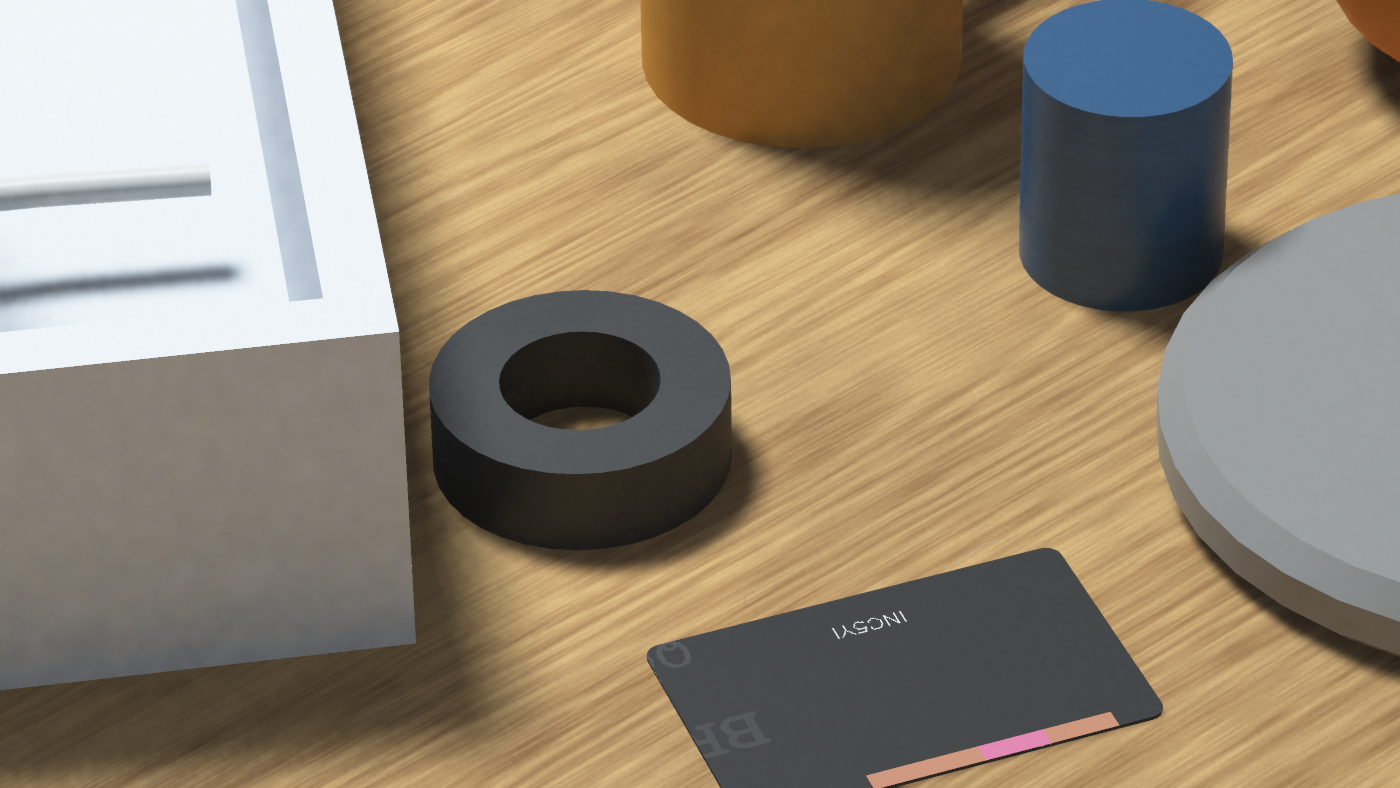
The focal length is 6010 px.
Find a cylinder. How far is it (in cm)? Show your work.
Location: (1124, 154)
Edge pixels: (1021, 153), (1227, 158)
Apparent span = √((1227 - 1021)² + (158 - 153)²) = 206 px
Real span ≈ 4.2 cm
Distance = focal length · real span / apparent span = 6010 · 4.2 / 206 = 122.5 cm
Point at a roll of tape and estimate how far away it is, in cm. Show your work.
Location: (589, 467)
Edge pixels: (431, 423), (731, 416)
Apparent span = √((731 - 431)² + (423 - 416)²) = 300 px
Real span ≈ 5.9 cm
Distance = focal length · real span / apparent span = 6010 · 5.9 / 300 = 118.2 cm
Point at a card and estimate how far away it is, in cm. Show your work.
Location: (906, 680)
Edge pixels: (691, 737), (1113, 631)
Apparent span = √((1113 - 691)² + (737 - 631)²) = 435 px
Real span ≈ 8.6 cm
Distance = focal length · real span / apparent span = 6010 · 8.6 / 435 = 118.8 cm
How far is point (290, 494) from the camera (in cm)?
112.7
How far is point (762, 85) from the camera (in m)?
1.27
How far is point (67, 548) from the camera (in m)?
1.13
